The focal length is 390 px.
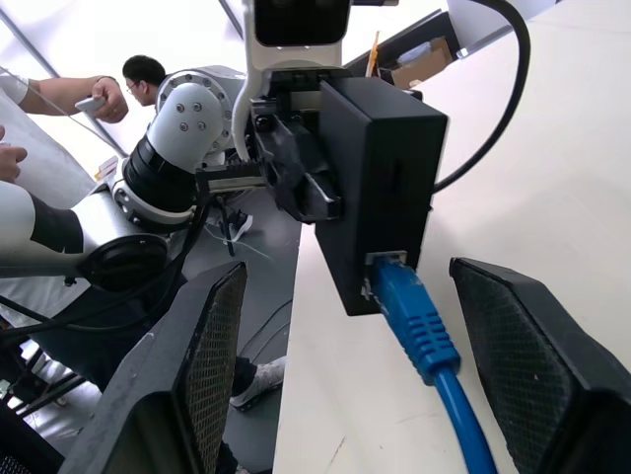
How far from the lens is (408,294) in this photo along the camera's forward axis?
0.09 meters

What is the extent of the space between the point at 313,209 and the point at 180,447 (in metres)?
0.08

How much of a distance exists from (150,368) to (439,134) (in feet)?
0.27

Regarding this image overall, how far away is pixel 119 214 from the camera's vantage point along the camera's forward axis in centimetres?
29.0

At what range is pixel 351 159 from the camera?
0.10m

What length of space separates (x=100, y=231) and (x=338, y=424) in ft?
0.70

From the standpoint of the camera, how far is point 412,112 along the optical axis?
0.10 metres

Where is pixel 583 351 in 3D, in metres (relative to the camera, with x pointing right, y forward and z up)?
(0.044, 0.062, -0.018)

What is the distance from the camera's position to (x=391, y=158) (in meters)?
0.10

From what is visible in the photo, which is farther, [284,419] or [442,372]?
[284,419]

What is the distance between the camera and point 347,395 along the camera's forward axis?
0.777ft

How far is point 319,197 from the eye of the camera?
11.7 cm

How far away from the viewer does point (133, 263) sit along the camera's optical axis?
11.36 inches

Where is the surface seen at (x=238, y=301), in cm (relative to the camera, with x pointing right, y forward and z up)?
(-1.8, 9.7, -1.6)

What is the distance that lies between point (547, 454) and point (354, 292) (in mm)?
66

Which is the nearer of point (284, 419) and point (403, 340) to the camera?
point (403, 340)

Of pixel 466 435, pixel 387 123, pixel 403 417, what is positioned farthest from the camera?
pixel 403 417

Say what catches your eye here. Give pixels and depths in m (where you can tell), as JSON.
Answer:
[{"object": "box", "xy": [380, 188], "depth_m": 0.102}, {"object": "blue Ethernet cable", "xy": [408, 310]}, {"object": "person", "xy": [148, 74]}]
